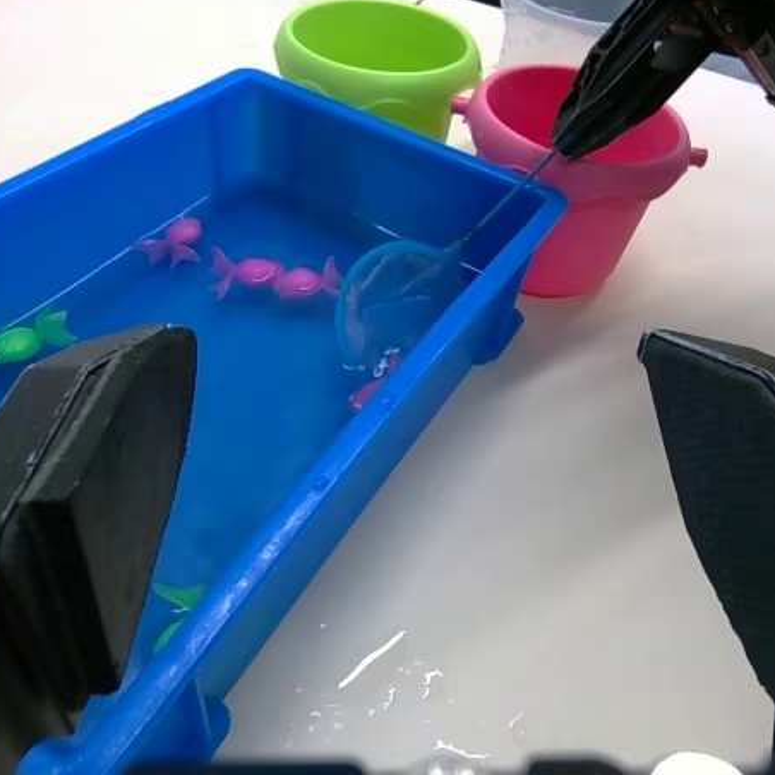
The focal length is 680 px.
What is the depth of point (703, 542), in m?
0.085
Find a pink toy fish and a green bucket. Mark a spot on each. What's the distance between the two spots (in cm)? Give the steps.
Pink toy fish: pixel (177, 239), depth: about 34.5 cm
Green bucket: pixel (338, 36), depth: about 40.8 cm
Gap across the image: about 15.5 cm
Depth gap = 40.8 - 34.5 = 6.3 cm
Straight-line distance = sqrt(gap across the image^2 + depth gap^2) = sqrt(15.5^2 + 6.3^2) = 16.7 cm
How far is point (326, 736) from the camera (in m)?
0.212
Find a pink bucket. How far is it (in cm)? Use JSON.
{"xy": [607, 187], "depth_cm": 29.4}
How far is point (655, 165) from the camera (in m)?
0.290
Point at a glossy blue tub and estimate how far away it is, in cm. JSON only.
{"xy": [295, 179], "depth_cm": 38.1}
